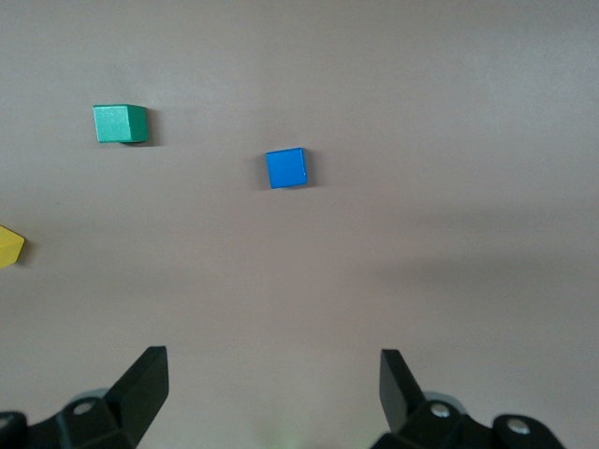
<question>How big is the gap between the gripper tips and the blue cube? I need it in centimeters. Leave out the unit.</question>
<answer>36.5</answer>
